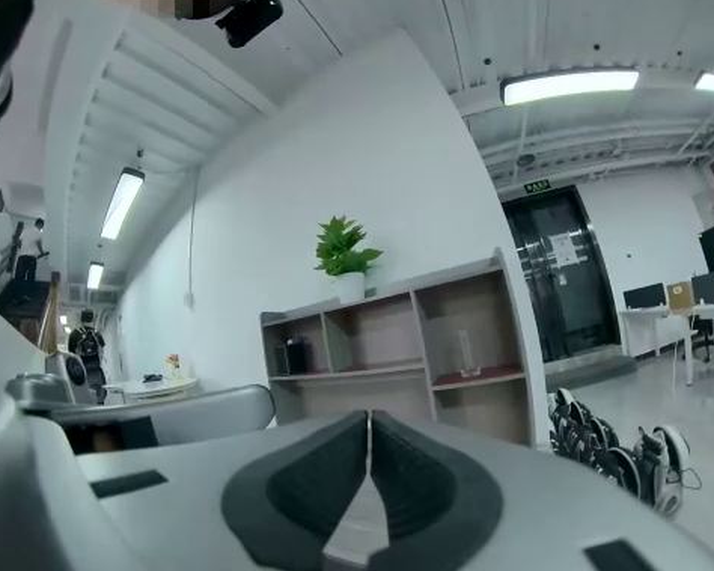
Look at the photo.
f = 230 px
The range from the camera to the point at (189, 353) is 57.4 inches.
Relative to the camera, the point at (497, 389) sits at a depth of 22.2 inches.
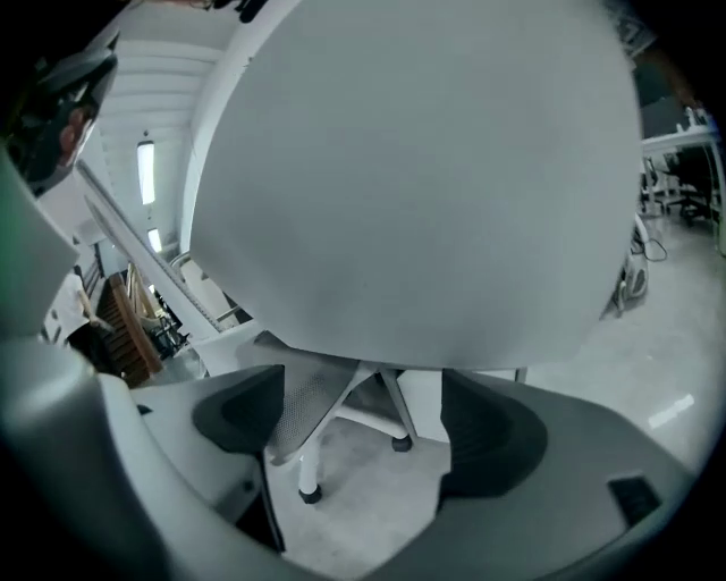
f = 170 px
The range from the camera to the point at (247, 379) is 2.2 inches.
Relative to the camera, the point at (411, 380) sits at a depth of 10.3 inches.
